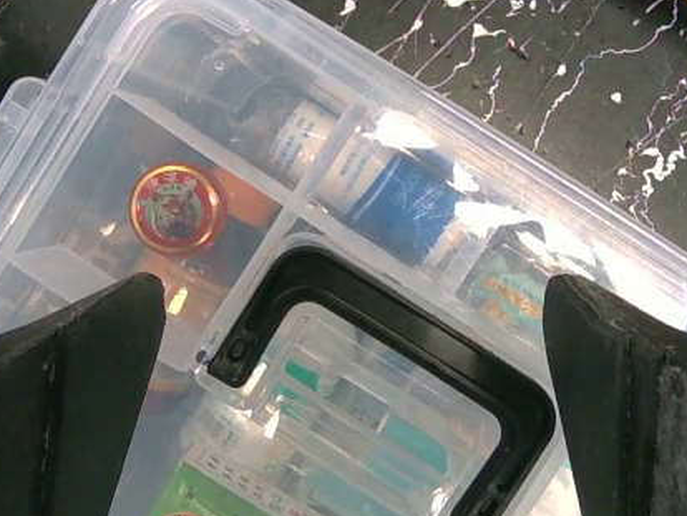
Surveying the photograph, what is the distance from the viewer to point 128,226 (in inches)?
6.83

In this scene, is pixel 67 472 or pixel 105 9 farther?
pixel 105 9

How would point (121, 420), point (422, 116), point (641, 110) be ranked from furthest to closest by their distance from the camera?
1. point (641, 110)
2. point (422, 116)
3. point (121, 420)

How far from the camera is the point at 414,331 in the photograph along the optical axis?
154mm

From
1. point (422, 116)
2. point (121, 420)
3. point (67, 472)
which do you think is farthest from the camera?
point (422, 116)

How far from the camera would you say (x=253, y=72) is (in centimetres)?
15.1

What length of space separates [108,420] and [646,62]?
253mm

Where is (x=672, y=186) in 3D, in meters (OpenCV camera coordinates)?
(0.143, -0.031, 0.273)

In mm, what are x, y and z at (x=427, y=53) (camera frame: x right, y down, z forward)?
(36, -88, 276)

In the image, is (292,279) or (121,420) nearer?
(121,420)

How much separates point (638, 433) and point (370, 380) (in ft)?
0.23

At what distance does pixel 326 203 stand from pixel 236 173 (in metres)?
0.02

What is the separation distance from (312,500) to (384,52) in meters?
0.19

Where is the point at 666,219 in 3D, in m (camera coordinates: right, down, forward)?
(0.141, -0.016, 0.274)

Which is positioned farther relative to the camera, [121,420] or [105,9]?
[105,9]

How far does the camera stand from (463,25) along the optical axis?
27.3 centimetres

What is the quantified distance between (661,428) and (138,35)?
136mm

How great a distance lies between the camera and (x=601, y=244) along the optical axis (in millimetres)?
150

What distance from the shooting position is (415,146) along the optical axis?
151 mm

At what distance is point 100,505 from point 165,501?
0.05m

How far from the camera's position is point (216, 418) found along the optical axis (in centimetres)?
16.4

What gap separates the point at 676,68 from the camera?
26.7cm

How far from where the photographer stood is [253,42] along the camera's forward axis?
0.15 metres
